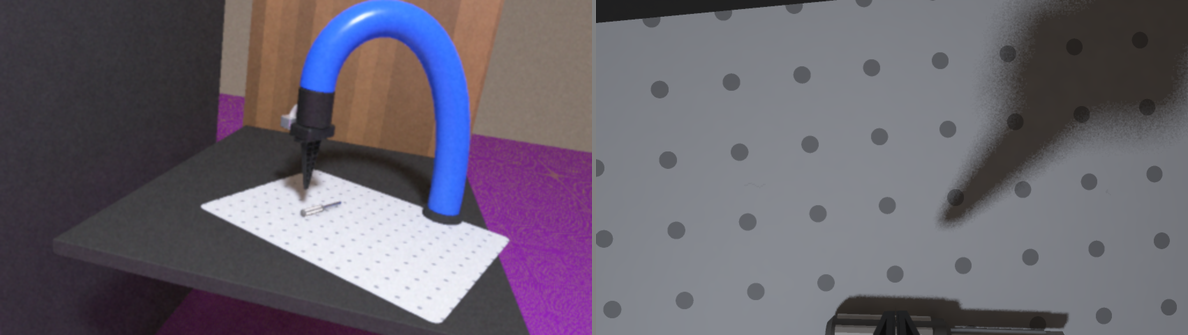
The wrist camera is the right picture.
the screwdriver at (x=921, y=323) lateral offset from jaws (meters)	0.013 right
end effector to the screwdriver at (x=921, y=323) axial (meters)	0.037
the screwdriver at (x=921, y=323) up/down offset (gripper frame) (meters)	0.021 down
